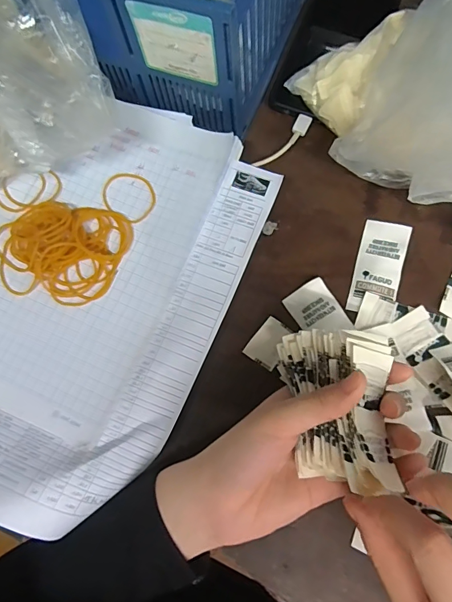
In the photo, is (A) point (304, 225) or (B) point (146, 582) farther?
(A) point (304, 225)

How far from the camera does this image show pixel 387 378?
0.25m

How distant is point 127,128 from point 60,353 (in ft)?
0.61

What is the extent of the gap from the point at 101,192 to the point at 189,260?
91mm

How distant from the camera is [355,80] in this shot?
325 millimetres

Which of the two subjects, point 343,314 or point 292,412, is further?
point 343,314

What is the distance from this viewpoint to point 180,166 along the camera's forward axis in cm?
32.1

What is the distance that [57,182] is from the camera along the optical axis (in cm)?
32.2

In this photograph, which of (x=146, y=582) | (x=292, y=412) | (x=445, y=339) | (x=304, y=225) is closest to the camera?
(x=292, y=412)

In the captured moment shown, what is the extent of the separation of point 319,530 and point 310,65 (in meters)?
0.36

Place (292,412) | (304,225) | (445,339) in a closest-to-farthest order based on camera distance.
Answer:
(292,412)
(445,339)
(304,225)

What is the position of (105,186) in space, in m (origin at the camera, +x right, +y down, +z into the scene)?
(-0.095, -0.090, 0.323)

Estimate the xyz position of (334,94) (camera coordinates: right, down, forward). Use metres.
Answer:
(0.087, -0.166, 0.331)

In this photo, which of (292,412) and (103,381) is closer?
(292,412)

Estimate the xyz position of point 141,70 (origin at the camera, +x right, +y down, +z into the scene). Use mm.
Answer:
(-65, -179, 318)

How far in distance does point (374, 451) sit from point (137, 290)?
0.622 feet

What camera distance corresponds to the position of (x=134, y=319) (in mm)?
297

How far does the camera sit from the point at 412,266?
1.042ft

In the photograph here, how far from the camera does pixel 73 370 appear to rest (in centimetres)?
28.6

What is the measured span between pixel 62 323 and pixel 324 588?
25.0 centimetres

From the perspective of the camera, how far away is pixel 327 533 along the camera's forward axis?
0.27m

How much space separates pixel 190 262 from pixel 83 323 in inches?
3.53

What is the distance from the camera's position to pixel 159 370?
0.29 m
